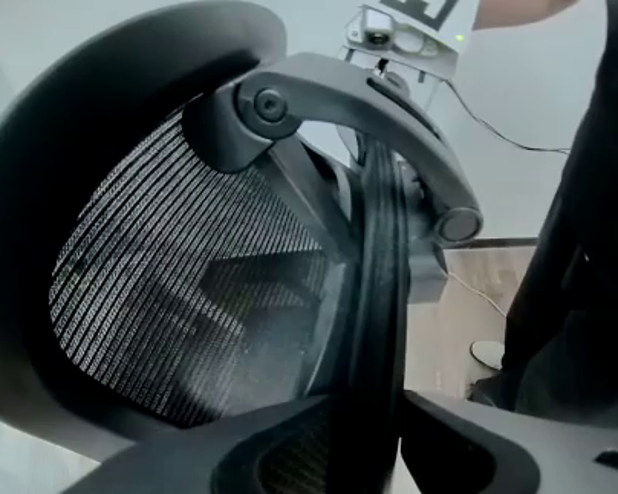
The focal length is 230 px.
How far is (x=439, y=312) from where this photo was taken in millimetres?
1058

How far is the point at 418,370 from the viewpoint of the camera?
920 mm

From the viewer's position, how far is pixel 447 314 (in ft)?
3.414

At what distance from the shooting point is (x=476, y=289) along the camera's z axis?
1.065 metres

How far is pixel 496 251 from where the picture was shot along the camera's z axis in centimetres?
117.3
